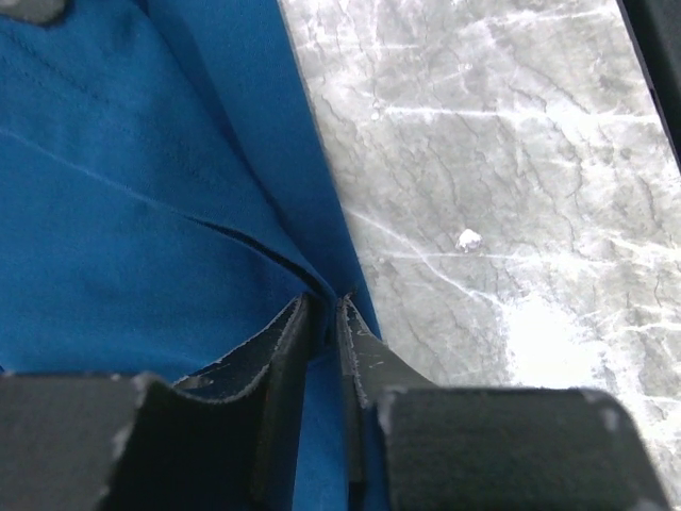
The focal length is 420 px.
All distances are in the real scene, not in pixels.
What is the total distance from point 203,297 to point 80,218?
2.24 inches

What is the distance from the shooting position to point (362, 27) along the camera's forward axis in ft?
0.519

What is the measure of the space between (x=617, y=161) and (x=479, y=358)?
8.4 cm

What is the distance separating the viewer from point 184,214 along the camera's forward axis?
0.156 metres

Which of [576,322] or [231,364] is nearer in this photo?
[231,364]

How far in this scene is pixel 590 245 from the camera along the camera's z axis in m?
0.143

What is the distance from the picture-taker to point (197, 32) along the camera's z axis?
0.157 m

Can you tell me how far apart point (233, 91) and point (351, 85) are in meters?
0.045

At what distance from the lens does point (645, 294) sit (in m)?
0.140

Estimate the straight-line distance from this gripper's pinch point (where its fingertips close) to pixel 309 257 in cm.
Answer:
1.9

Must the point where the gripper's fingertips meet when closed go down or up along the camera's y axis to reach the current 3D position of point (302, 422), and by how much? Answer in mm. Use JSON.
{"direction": "down", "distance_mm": 42}

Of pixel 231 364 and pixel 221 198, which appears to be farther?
pixel 221 198

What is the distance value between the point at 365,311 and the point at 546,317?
0.064m

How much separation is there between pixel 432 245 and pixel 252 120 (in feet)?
0.267

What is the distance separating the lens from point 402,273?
0.154m

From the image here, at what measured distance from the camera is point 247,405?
0.057m

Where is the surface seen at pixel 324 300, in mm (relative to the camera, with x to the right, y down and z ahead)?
(-5, 16, 152)

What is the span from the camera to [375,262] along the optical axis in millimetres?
156

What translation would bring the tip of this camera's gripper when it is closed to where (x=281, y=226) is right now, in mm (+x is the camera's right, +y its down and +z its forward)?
(-16, -30, 7)

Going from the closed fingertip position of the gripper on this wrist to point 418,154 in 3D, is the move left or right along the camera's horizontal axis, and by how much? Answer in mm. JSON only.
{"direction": "right", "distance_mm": 35}

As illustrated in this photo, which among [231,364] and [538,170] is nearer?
[231,364]

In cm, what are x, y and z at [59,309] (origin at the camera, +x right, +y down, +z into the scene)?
(-10.7, 2.0, 15.8)

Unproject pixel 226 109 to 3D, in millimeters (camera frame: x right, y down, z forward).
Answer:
(-43, -56, 157)

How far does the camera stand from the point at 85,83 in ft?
0.514

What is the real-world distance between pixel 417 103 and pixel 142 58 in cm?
10.5
